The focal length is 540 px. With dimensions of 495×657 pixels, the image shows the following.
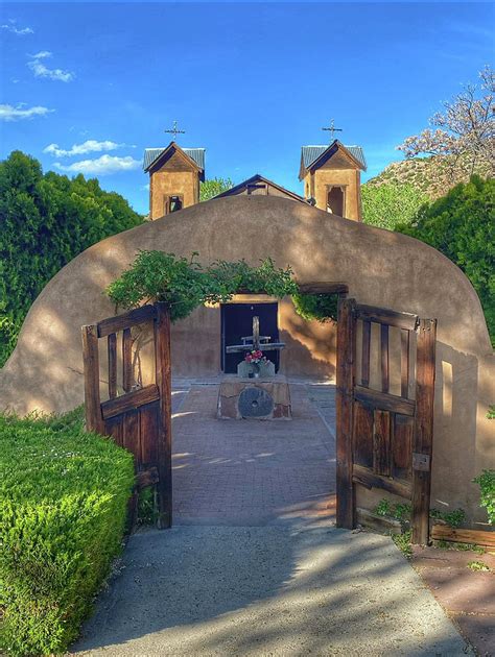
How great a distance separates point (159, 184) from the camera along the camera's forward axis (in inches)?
1025

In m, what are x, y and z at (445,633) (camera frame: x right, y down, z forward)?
(1.64, 2.52, 4.45)

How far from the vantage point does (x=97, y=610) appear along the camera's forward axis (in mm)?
4836

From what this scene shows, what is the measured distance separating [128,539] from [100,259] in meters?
3.54

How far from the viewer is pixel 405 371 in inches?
255

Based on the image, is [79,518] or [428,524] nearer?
[79,518]

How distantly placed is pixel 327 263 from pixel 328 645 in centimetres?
438

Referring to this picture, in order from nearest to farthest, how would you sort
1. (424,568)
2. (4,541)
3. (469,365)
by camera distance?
(4,541), (424,568), (469,365)

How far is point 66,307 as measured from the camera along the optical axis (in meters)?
7.14

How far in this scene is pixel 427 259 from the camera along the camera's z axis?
275 inches

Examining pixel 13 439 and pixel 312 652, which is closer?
pixel 312 652

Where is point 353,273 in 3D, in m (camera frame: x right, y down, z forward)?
(1.38, -0.72, 7.03)

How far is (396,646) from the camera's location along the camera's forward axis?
4.29 meters

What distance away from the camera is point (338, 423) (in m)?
6.82

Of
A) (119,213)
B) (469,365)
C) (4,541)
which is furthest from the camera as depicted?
(119,213)

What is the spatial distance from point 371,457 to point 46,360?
4.43 meters

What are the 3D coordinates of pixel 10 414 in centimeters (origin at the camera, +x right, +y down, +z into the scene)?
(-319, 116, 726)

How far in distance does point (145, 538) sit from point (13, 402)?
8.65 feet

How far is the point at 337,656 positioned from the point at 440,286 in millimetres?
4522

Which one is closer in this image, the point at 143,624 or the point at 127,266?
the point at 143,624

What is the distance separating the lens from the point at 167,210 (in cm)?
2572

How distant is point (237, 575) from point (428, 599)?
1859 millimetres

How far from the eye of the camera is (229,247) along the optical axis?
7109mm
